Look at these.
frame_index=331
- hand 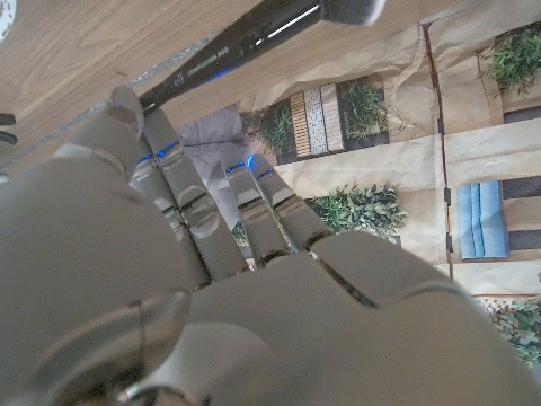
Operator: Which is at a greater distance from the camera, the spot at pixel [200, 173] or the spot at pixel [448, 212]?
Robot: The spot at pixel [200, 173]
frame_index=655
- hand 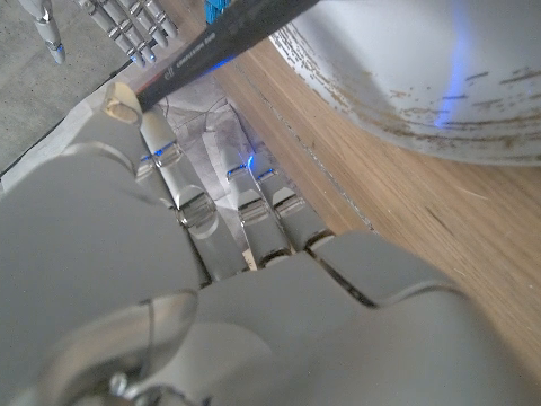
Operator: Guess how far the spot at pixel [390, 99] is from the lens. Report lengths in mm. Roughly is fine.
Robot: 140 mm
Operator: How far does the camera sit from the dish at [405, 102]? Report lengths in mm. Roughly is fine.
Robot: 132 mm
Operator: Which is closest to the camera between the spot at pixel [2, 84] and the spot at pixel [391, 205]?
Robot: The spot at pixel [391, 205]
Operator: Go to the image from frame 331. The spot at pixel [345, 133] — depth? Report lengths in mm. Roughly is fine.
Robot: 515 mm
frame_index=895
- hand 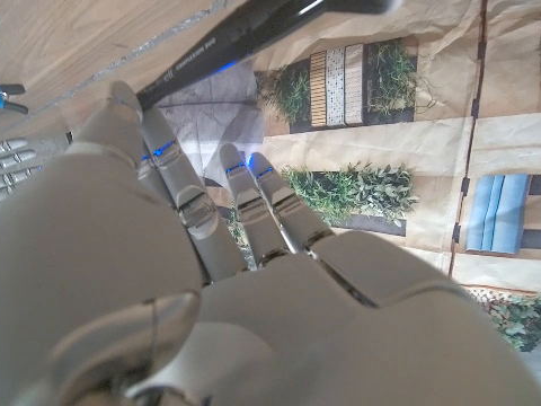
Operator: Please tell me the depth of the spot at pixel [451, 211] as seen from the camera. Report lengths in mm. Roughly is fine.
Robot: 470 mm
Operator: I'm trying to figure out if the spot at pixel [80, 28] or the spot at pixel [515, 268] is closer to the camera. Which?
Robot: The spot at pixel [80, 28]
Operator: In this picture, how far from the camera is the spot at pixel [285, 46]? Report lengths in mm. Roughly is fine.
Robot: 498 mm
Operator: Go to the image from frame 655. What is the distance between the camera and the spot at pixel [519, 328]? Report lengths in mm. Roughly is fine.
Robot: 191 mm
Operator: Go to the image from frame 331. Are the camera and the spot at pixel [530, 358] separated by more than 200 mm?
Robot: Yes
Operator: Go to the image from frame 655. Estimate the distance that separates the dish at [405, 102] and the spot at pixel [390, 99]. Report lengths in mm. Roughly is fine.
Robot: 9 mm
